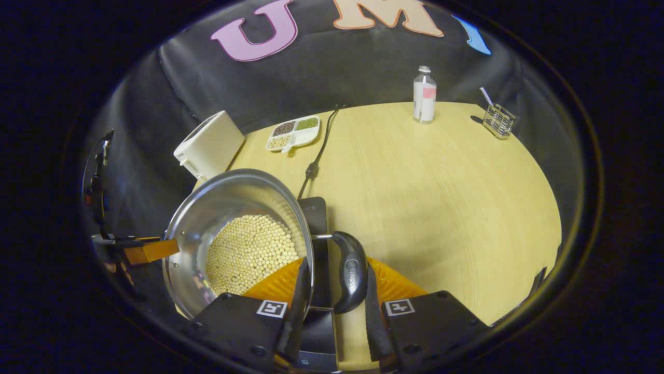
Q1. Calculate the distance from the spot at pixel (402, 231) to the pot at (231, 214). Use inches. A rough figure will do. Leave out the unit.
A1. 11

Q2. What's the range from the camera to the spot at pixel (464, 121) (inches)? A rough figure will do. Leave out the unit.
A2. 15

Q3. is the camera less than 7 inches away from the pot at (231, 214)
True or false?
A3. false

Q4. Who's farther from the camera here, the spot at pixel (257, 74) or the spot at pixel (386, 189)?
A4. spot at pixel (257, 74)

Q5. Depth of the spot at pixel (400, 237) from the viewer (inches)? A rough figure will do. Leave out the unit.
A5. 10

Q6. Now determine: the spot at pixel (407, 192) or the spot at pixel (402, 231), which is farther from the camera?
A6. spot at pixel (407, 192)

Q7. What is the distance between the camera and the spot at pixel (411, 199) (inches)? A rough figure will do. Leave out the unit.
A7. 11

